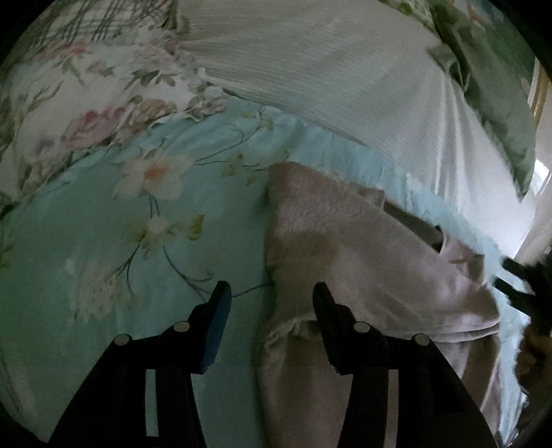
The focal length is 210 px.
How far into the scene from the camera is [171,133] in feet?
0.94

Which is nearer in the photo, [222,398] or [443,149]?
[222,398]

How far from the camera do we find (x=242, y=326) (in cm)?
16.4

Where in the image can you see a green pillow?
[493,86]

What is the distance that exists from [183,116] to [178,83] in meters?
0.08

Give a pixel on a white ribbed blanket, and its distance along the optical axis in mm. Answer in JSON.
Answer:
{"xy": [345, 79], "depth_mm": 358}

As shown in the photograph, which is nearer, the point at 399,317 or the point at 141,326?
the point at 141,326

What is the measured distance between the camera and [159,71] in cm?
26.3

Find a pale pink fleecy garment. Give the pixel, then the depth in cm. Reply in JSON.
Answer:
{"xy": [362, 255], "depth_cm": 23.8}

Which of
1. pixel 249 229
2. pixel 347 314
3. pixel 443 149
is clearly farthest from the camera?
pixel 443 149

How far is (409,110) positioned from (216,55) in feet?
1.55

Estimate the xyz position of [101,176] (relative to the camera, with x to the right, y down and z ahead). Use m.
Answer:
(-0.226, -0.075, 0.211)

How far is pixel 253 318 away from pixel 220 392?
0.228 feet

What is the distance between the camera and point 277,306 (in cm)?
17.6

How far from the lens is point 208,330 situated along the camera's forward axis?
76 millimetres

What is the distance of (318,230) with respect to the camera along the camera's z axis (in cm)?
24.2

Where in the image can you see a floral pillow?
[86,103]

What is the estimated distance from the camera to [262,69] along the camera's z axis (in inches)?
15.53

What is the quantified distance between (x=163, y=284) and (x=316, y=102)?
1.525 feet

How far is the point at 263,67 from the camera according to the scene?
391mm

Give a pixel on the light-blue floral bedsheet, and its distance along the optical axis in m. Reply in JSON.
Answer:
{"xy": [104, 269], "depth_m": 0.153}

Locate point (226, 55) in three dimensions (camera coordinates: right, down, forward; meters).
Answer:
(-0.111, -0.435, 0.382)
